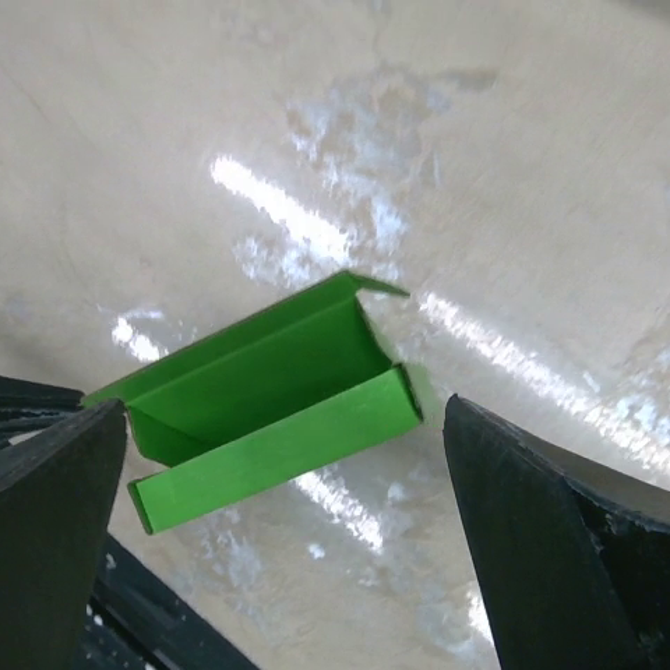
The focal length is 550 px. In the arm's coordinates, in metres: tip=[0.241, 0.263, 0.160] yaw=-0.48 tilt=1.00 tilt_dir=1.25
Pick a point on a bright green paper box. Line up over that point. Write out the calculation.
Bright green paper box: at (296, 387)
Spot straight below the gripper: (323, 406)
Error right in the image ~ -0.024 m
Error up in the image ~ 0.008 m
Image right, in the arm's axes = (cos(yaw), sin(yaw)) = (cos(-0.48), sin(-0.48)) = (0.887, -0.462)
Image up, in the arm's axes = (-sin(yaw), cos(yaw)) = (0.462, 0.887)
Move = error right * image right + error up * image up = -0.024 * (0.887, -0.462) + 0.008 * (0.462, 0.887) = (-0.018, 0.018) m
Goal = tip + move = (0.241, 0.263) + (-0.018, 0.018) = (0.223, 0.281) m
Distance to move = sqrt((-0.018)**2 + 0.018**2) = 0.025 m
Lined up already (within 0.02 m)? 0.025 >= 0.02, so no
